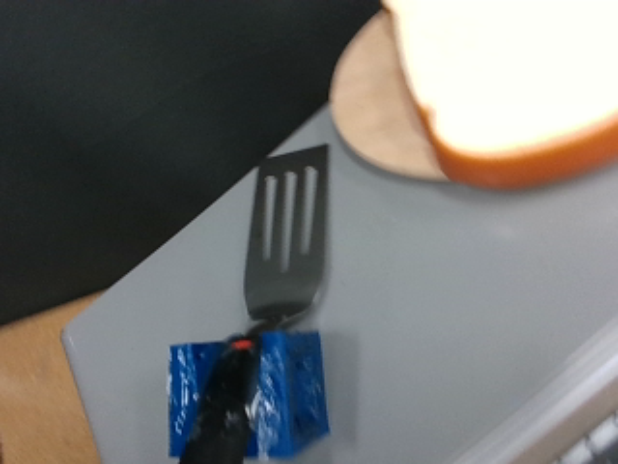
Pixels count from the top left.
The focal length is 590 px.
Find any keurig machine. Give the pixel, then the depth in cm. keurig machine not visible
What depth would a depth sensor at the camera report for the blue block? about 20.7 cm
What's the distance to point column 393, row 248 from the camera position? about 26.4 cm
Which is nearer to the camera, would you say: point column 535, row 87 or the dark slotted spatula at column 288, row 236? point column 535, row 87
How far is point column 178, row 93 located from the board at column 377, row 113? about 23.4 cm
